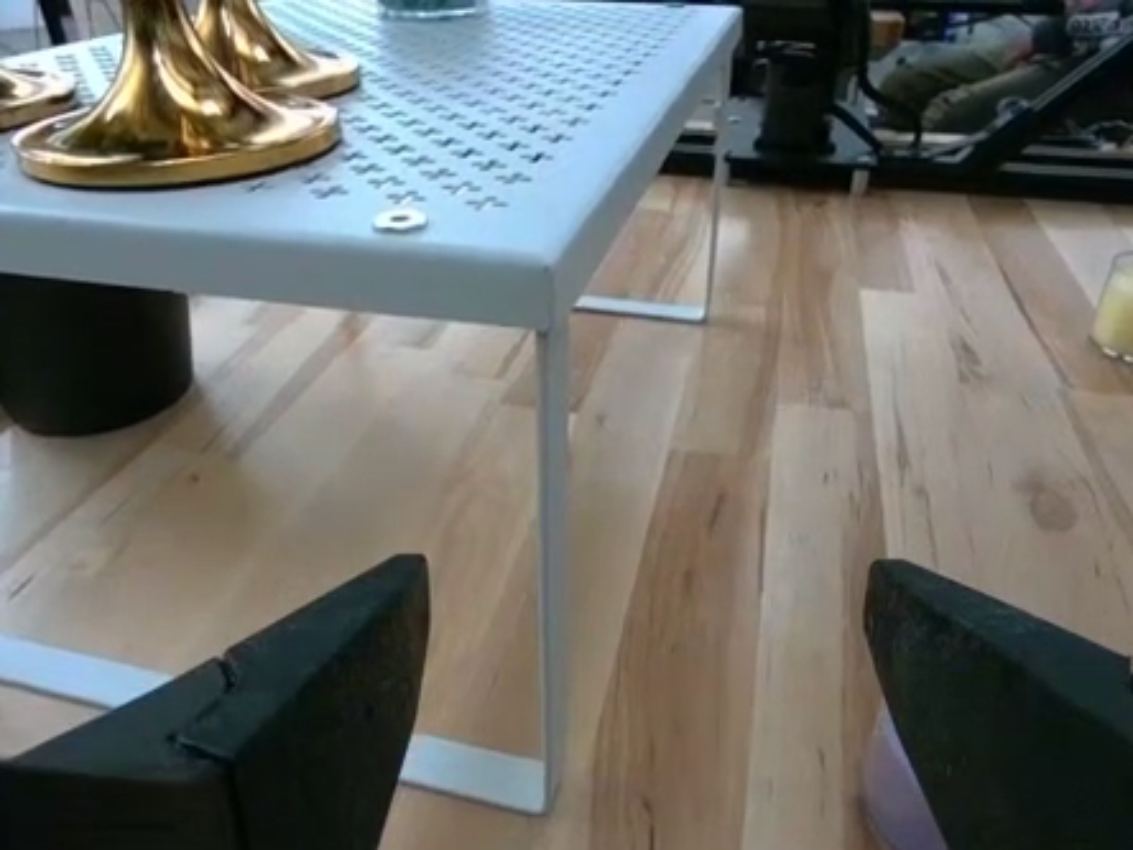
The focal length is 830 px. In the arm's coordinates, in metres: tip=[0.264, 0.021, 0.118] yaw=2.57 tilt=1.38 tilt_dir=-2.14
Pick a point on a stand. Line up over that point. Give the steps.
Stand: at (555, 562)
Spot straight below the gripper: below the image
Gap right in the image ≈ -0.017 m
Gap up in the image ≈ 0.065 m
Image right, in the arm's axes = (cos(yaw), sin(yaw)) = (cos(2.57), sin(2.57)) = (-0.841, 0.541)
Image up, in the arm's axes = (-sin(yaw), cos(yaw)) = (-0.541, -0.841)
Move = gap right × image right + gap up × image up = -0.017 × (-0.841, 0.541) + 0.065 × (-0.541, -0.841) = (-0.021, -0.064) m
Target = tip + move = (0.264, 0.021) + (-0.021, -0.064) = (0.243, -0.043) m
Length of the move = √((-0.021)² + (-0.064)²) = 0.067 m
Already lined up (within 0.02 m)? 0.067 ≥ 0.02, so no
